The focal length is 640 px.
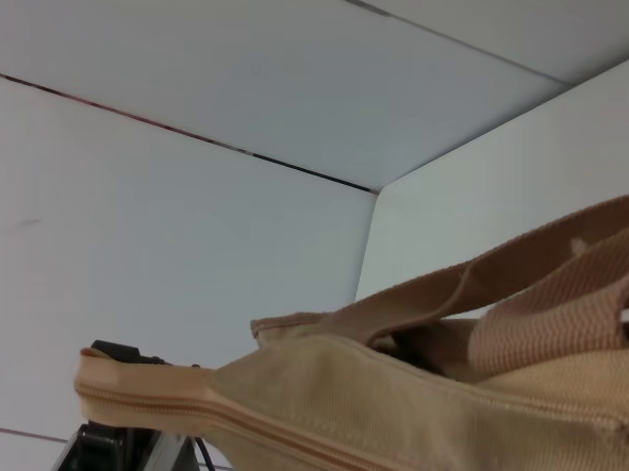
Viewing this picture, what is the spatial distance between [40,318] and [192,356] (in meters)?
0.182

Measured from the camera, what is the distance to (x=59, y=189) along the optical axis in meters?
0.793

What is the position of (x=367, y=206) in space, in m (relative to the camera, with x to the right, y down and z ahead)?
(0.075, -0.040, 0.902)

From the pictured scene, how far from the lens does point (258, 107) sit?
72.4 cm

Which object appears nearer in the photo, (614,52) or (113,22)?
(614,52)

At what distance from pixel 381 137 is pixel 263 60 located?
0.573 feet

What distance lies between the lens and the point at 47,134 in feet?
2.612

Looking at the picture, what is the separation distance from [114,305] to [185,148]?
218 millimetres

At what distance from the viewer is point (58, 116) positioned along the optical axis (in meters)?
0.802

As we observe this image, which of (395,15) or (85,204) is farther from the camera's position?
(85,204)

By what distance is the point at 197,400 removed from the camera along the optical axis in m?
0.252

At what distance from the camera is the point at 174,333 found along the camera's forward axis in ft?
2.662

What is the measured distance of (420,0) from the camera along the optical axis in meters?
0.480

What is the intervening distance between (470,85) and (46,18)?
0.412 m

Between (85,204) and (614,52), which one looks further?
(85,204)

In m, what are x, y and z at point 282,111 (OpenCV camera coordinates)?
(-0.036, -0.139, 0.719)

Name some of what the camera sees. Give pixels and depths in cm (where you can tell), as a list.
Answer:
- bag (426, 409)
- zipper (193, 404): 25.2 cm

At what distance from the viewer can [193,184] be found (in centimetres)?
83.9
